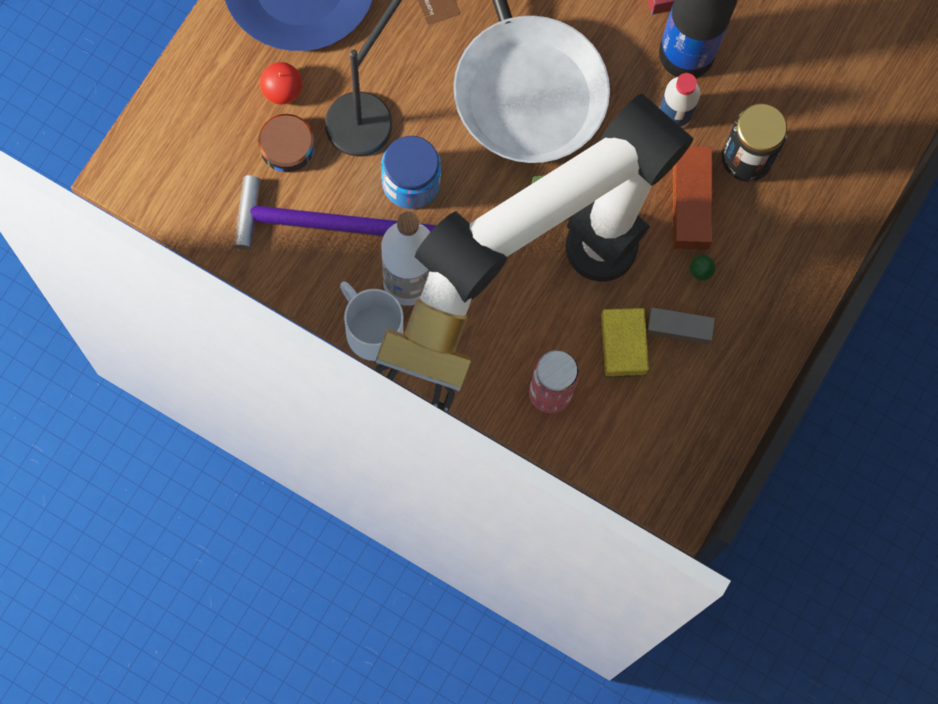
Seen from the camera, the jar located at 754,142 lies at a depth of 2.91 meters.
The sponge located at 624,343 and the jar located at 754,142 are 0.35 meters apart.
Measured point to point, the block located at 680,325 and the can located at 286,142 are 0.66 meters apart.
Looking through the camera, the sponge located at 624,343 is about 2.94 meters away.
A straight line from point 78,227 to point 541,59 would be 0.89 meters long.
